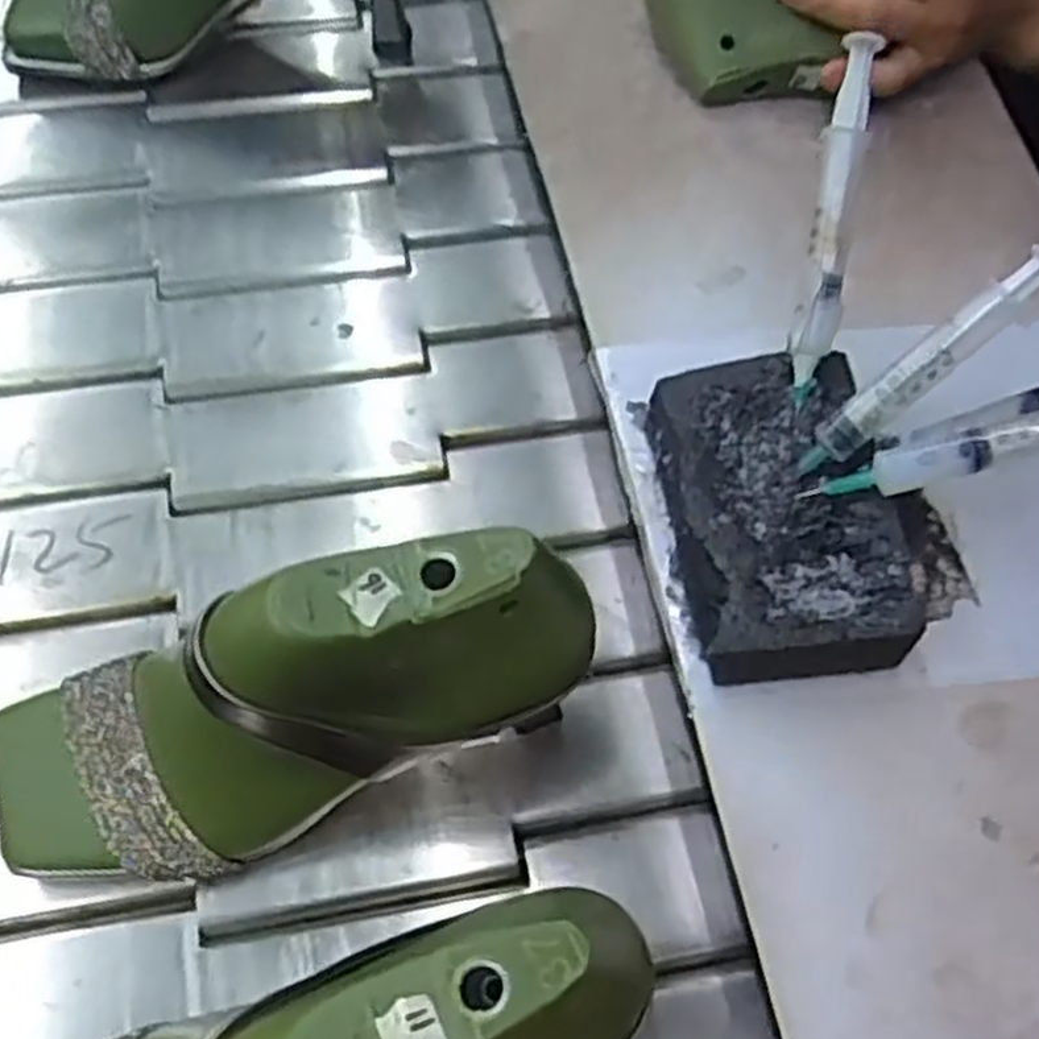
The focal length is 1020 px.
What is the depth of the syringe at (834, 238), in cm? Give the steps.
Endpoints: (863, 32), (803, 397)
True size ≈ 14.1 cm
Size in pixels = √((863 - 803)² + (397 - 32)²) = 370 px
Distance = focal length × true size / size in pixels = 1020 × 14.1 / 370 = 38.9 cm
